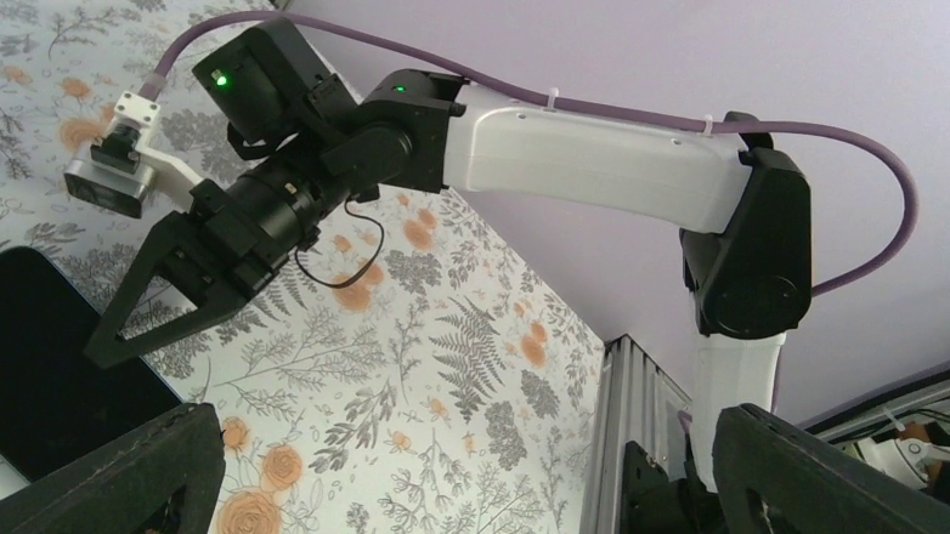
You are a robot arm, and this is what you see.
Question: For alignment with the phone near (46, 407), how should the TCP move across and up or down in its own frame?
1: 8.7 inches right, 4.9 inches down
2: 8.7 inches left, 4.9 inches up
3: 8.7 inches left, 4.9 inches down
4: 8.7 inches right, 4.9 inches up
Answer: 3: 8.7 inches left, 4.9 inches down

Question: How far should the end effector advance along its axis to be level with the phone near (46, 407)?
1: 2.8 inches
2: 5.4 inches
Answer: 2: 5.4 inches

